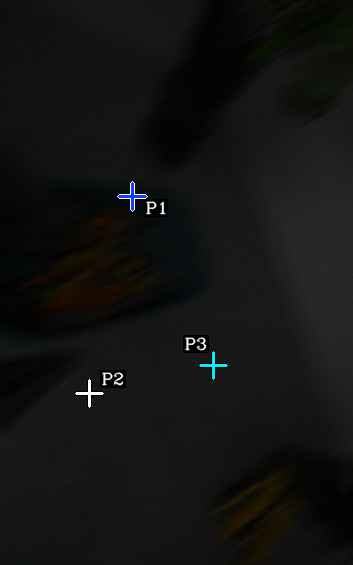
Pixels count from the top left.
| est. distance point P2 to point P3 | 18.8 centimeters |
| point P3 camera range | 34.6 centimeters |
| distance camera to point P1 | 26.7 centimeters |
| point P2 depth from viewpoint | 24.8 centimeters |
